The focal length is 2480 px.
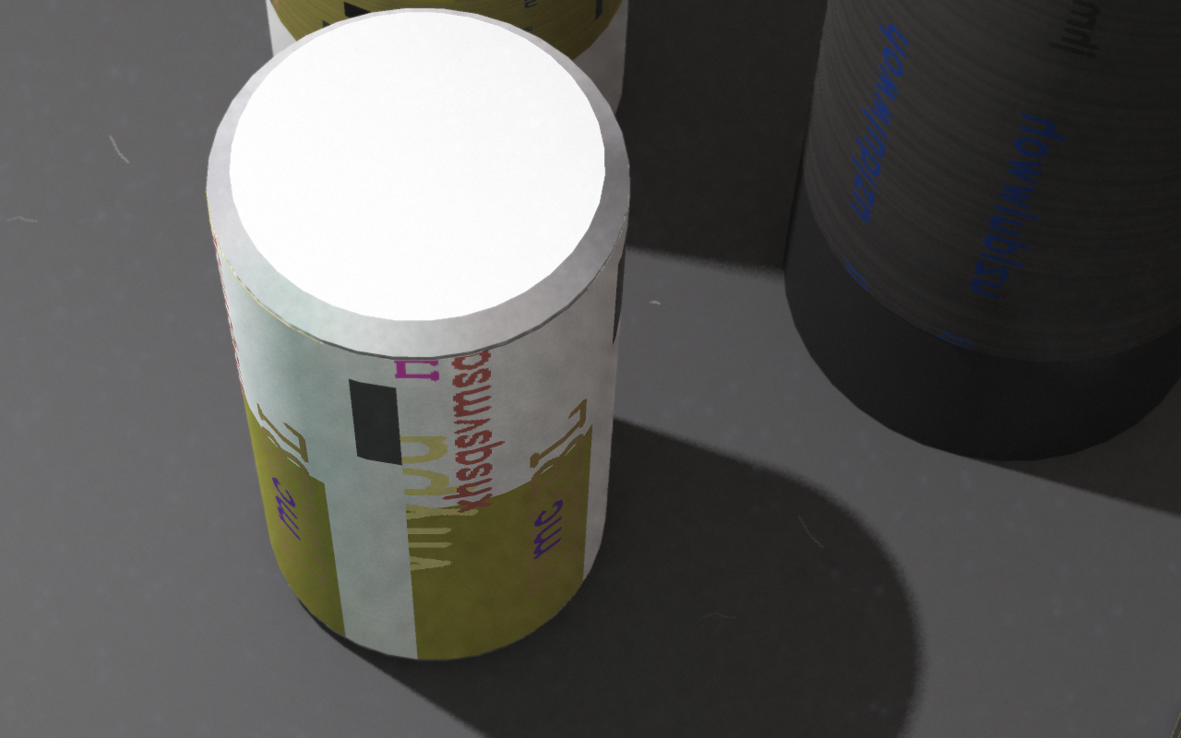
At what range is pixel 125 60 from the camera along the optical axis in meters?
0.543

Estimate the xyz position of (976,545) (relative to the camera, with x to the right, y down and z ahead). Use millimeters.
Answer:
(76, 35, 490)

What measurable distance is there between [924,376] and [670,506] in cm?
5.6

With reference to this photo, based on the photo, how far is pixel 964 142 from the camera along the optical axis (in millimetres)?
416

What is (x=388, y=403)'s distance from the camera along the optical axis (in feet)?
1.258

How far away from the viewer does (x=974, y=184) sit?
424 mm

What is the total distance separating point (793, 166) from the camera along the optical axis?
1.752 ft

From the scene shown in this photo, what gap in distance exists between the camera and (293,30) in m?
0.495

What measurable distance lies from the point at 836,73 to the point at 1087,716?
5.21 inches

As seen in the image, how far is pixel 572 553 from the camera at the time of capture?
0.458m

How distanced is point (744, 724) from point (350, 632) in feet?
0.251

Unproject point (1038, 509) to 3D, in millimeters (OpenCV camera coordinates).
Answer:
(89, 28, 494)

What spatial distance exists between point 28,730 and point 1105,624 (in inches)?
8.15

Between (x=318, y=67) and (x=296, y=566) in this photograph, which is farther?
(x=296, y=566)

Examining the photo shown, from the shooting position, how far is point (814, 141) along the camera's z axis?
0.469m

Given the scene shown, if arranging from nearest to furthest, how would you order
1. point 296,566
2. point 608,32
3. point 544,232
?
point 544,232
point 296,566
point 608,32

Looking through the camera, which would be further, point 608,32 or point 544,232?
point 608,32

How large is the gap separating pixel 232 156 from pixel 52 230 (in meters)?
0.149

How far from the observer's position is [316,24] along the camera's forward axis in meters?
0.484

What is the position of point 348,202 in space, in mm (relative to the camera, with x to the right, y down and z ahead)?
(-37, -25, 380)

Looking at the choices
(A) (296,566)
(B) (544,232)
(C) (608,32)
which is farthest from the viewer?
(C) (608,32)
